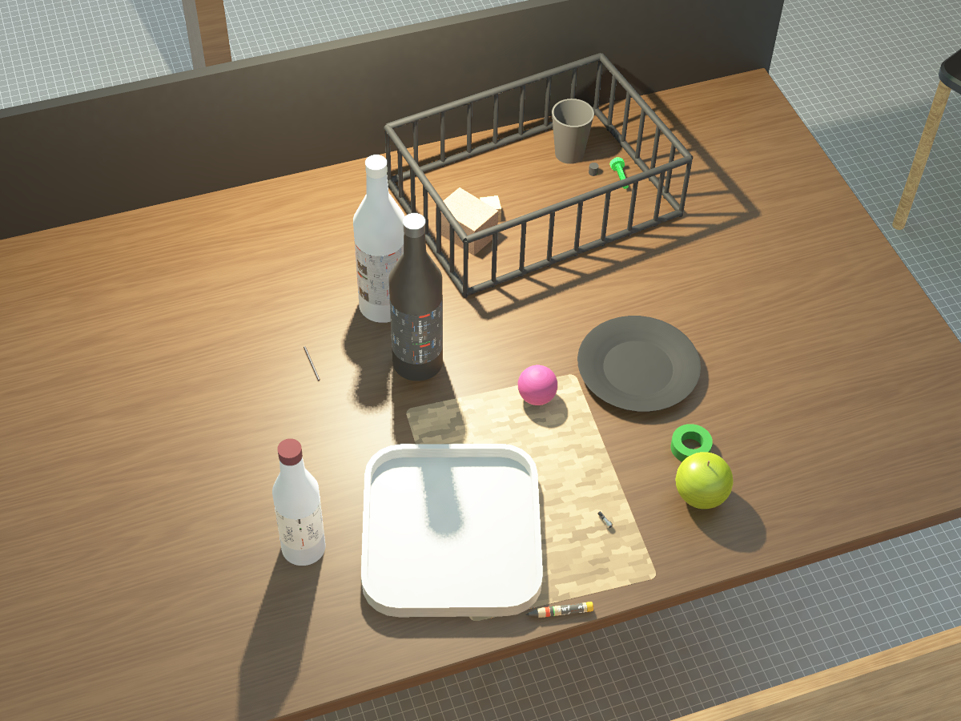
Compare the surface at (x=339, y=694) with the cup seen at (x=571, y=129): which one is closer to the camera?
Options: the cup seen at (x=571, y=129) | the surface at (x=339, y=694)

the surface at (x=339, y=694)

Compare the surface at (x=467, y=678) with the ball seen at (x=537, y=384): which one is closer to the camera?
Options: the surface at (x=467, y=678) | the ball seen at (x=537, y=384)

the ball seen at (x=537, y=384)

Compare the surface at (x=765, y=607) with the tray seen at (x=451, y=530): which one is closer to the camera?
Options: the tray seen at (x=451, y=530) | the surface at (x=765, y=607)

the tray seen at (x=451, y=530)

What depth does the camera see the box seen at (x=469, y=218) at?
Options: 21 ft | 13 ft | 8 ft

8 ft

